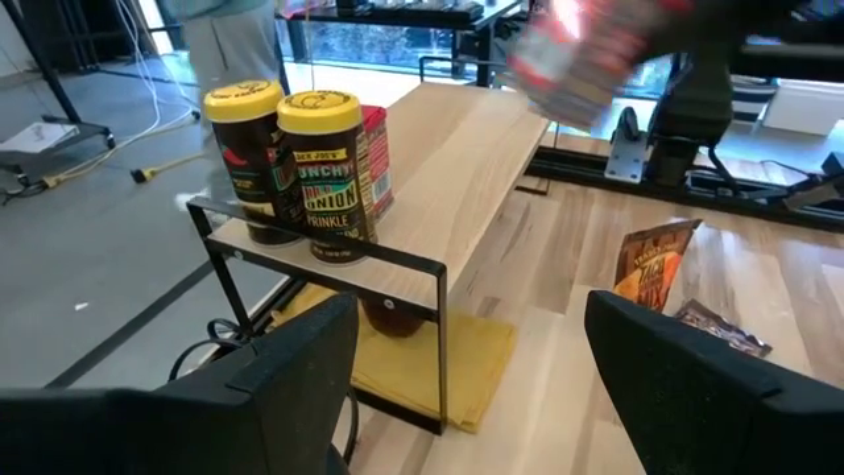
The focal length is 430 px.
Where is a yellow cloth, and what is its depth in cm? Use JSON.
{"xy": [393, 371], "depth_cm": 39.4}
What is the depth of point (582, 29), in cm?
22.9
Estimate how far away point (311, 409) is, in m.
0.077
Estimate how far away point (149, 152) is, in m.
2.536
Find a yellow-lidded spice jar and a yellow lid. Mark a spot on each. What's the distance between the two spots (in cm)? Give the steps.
Yellow-lidded spice jar: at (321, 118), depth ≈ 23.7 cm
Yellow lid: at (239, 103), depth ≈ 25.3 cm
Difference in the image plane ≈ 5.5 cm
Depth difference = 25.3 - 23.7 = 1.6 cm
Straight-line distance = sqrt(difference in the image plane^2 + depth difference^2) = sqrt(5.5^2 + 1.6^2) = 5.7 cm
